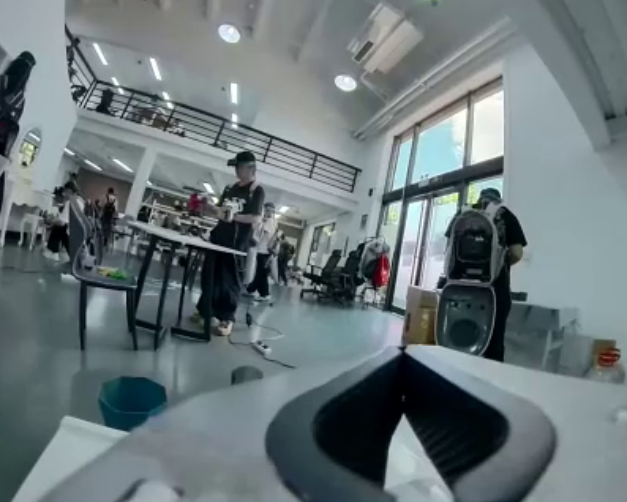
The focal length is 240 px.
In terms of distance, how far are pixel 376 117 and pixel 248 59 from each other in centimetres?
409.3

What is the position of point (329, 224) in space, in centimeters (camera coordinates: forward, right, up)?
(741.5, 46.9, 80.0)

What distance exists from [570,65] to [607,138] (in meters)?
1.046

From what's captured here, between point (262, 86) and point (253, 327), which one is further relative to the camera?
point (262, 86)

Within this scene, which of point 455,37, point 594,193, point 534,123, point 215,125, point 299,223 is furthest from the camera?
point 299,223

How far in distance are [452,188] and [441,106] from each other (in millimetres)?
2011

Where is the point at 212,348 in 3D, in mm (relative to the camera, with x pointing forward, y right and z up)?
(1807, -781, -722)

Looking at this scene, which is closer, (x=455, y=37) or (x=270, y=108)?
(x=455, y=37)

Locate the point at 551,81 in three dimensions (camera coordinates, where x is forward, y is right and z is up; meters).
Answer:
(1.450, 2.712, 2.084)

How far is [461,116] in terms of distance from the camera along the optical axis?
3330 mm

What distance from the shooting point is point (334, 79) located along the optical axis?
5.800 meters

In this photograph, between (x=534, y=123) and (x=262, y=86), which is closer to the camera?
(x=534, y=123)

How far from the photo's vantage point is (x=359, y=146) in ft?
21.768

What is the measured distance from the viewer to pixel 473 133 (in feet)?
9.995

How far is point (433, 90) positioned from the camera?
3750 millimetres

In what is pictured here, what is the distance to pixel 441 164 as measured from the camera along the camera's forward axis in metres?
3.743

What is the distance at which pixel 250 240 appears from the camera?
7.531 ft

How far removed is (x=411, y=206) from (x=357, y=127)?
11.806ft

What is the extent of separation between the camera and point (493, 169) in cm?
252.5

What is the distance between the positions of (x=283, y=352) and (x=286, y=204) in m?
5.986

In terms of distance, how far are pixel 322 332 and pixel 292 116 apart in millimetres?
5776

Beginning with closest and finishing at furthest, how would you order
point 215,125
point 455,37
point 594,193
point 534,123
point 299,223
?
point 594,193, point 534,123, point 455,37, point 215,125, point 299,223

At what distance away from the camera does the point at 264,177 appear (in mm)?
5866
